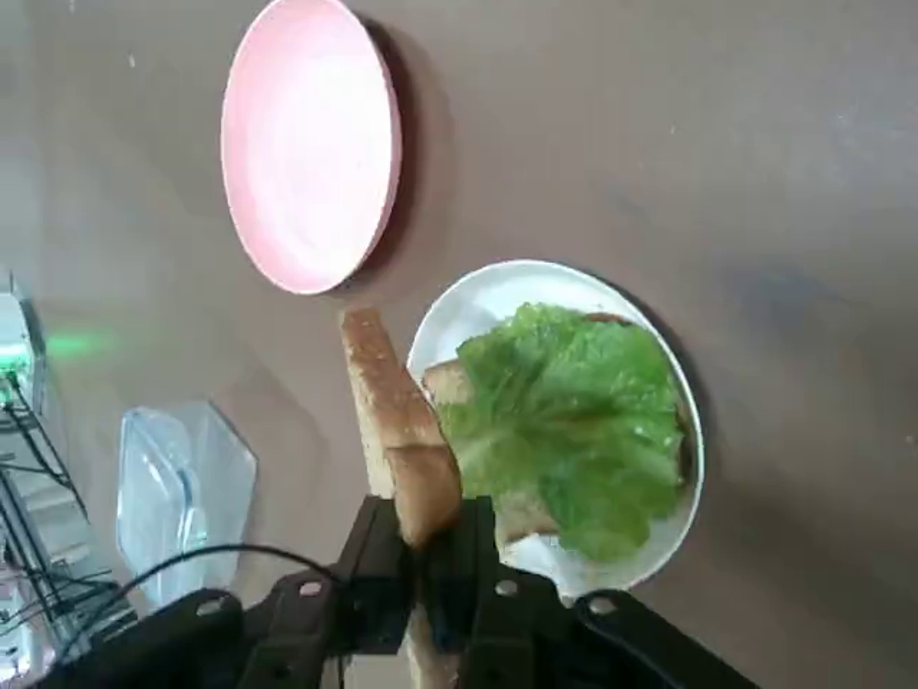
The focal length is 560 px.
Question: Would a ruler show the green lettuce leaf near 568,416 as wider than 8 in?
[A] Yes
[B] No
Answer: B

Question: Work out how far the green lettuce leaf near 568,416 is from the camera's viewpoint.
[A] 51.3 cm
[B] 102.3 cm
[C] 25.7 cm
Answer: C

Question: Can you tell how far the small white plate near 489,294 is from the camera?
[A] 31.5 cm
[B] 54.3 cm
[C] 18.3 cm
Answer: A

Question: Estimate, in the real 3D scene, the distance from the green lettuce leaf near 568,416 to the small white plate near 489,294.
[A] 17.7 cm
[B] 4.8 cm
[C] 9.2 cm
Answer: C

